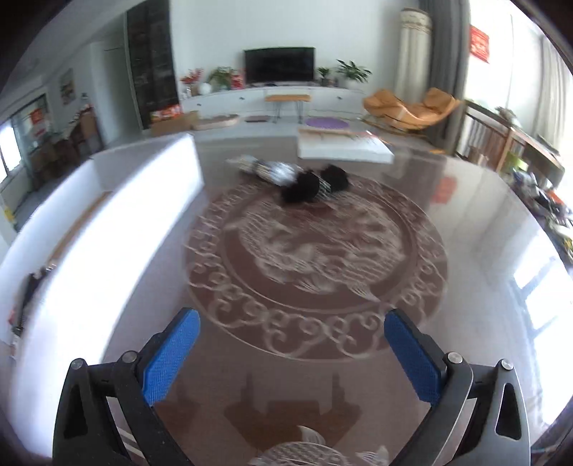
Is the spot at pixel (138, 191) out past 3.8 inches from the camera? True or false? true
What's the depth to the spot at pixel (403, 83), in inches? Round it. It's about 73 inches away.
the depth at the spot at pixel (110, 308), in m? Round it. The camera is 0.17 metres from the spot at pixel (110, 308).
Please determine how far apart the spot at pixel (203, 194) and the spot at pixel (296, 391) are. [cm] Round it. Straight line: 31 centimetres.
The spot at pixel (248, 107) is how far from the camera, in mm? That's 2342 millimetres.
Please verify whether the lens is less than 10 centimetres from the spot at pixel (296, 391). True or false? false
